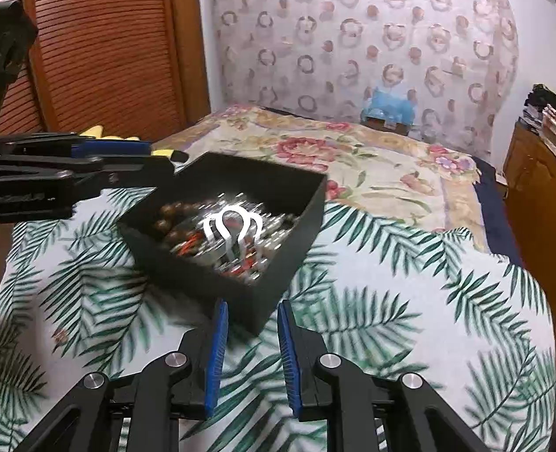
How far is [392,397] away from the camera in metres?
0.064

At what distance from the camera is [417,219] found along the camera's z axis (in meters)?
0.714

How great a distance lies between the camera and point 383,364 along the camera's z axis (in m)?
0.153

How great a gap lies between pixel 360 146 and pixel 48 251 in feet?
3.706

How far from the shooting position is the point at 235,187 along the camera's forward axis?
0.873 ft

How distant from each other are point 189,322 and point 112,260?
0.114m

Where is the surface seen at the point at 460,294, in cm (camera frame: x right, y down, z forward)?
(16.0, 5.5, 19.0)

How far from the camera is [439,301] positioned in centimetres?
18.7

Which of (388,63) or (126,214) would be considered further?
(388,63)

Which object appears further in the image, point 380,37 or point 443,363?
point 380,37

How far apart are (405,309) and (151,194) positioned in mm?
225

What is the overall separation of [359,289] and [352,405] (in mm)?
150

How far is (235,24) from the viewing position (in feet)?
5.554

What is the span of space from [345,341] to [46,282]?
0.289m

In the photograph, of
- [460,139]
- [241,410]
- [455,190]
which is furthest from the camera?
[460,139]

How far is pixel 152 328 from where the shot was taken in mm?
174

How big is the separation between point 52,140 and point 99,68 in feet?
3.214

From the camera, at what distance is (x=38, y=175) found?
73 mm

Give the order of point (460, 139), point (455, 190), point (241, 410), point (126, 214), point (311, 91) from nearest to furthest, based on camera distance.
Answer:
point (241, 410) → point (126, 214) → point (455, 190) → point (460, 139) → point (311, 91)

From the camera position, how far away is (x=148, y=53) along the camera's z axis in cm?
93.4

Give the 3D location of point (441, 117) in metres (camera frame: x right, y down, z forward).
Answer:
(1.157, -0.772, 1.540)

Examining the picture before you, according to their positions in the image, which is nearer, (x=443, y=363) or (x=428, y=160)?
(x=443, y=363)

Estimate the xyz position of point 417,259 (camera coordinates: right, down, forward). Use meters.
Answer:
(0.127, 0.029, 0.223)
